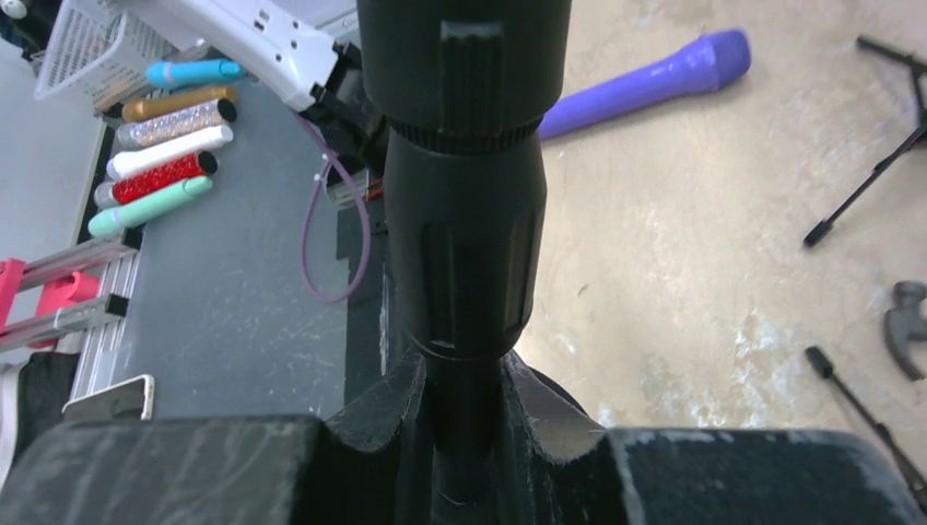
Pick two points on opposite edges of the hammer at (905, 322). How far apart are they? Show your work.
Real size ≈ 6.3 cm
Endpoints: (905, 281), (905, 374)
Apparent size = 374 − 281 = 93 px
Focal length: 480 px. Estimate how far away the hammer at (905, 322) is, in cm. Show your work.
Distance = focal length × real size / apparent size = 480 × 6.3 / 93 = 32.5 cm
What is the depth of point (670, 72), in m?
0.424
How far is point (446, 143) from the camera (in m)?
0.063
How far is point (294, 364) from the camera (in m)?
0.525
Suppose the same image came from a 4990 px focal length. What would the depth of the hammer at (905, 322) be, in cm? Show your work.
Distance = focal length × real size / apparent size = 4990 × 6.3 / 93 = 338.0 cm
